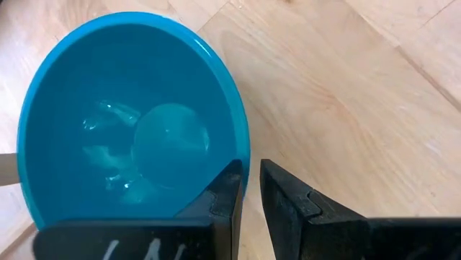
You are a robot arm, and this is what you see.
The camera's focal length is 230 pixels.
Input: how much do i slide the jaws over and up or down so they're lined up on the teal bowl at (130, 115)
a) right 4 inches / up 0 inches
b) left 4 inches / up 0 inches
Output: b
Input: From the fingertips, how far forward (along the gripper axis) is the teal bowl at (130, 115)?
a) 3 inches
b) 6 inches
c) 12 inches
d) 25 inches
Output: a
